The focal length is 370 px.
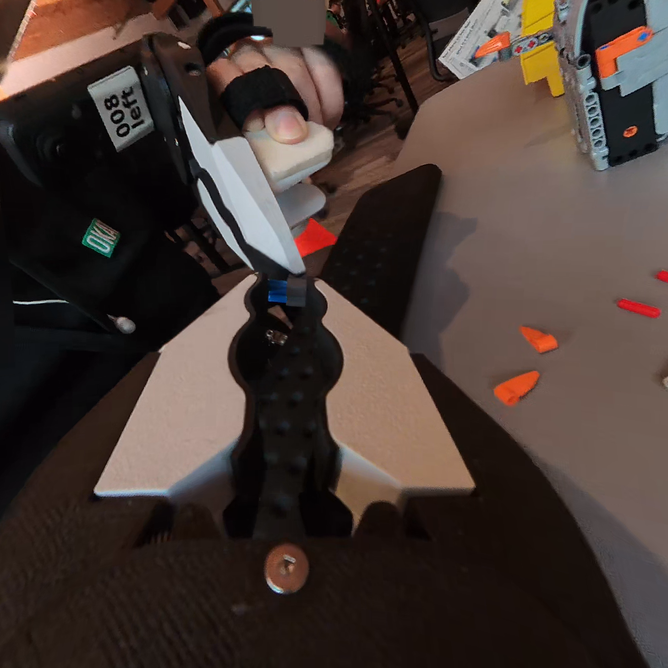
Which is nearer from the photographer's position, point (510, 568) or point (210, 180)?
point (510, 568)

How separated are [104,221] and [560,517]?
0.335m

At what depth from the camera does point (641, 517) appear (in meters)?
0.145

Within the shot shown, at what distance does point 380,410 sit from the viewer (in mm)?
81

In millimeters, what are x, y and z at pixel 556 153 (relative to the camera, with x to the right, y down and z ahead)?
(182, -153, 322)

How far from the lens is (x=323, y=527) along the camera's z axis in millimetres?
181

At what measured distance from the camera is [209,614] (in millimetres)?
47

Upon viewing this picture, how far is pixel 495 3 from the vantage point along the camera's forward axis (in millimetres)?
1253

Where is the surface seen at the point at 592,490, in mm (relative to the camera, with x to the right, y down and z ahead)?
(96, 58, 156)

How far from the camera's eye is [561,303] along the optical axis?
22.0 centimetres

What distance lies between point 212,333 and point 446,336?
18.0 centimetres

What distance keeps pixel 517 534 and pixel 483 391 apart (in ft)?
0.499

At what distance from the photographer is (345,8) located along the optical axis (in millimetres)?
2726

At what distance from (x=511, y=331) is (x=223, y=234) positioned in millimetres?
172

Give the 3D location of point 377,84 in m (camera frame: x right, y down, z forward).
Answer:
(0.469, -2.852, 4.091)

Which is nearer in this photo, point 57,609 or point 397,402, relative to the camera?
point 57,609

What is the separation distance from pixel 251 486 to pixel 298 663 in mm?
180

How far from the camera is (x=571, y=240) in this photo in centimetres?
24.8

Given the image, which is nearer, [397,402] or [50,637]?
[50,637]

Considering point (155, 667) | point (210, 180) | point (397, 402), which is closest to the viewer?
point (155, 667)

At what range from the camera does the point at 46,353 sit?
0.794 ft

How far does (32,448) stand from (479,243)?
35.6cm

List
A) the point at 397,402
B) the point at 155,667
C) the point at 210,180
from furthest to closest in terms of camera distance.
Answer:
the point at 210,180
the point at 397,402
the point at 155,667
